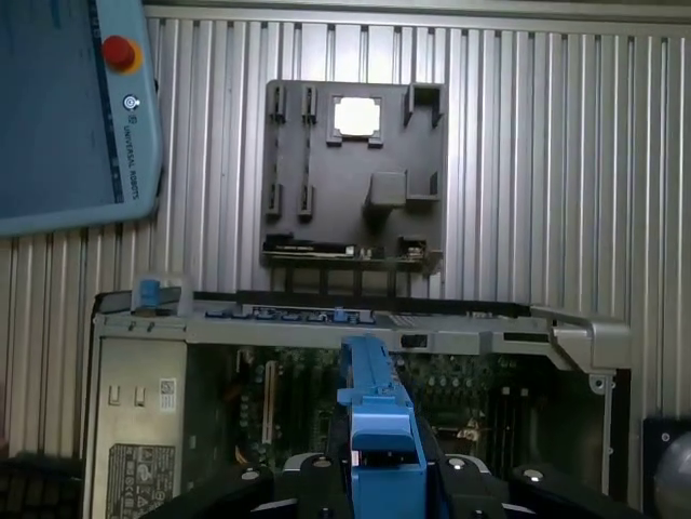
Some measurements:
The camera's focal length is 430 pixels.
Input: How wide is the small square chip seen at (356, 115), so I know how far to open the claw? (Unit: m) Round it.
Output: 0.05 metres.
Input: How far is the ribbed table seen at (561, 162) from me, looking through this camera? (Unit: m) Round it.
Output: 0.50 metres.
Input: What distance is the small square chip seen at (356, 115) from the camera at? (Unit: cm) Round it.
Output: 47 centimetres.
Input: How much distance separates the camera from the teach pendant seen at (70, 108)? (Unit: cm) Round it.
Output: 46 centimetres.
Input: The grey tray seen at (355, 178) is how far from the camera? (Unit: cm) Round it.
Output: 48 centimetres.
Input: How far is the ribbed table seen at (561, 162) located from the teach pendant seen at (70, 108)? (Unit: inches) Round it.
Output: 22 inches.
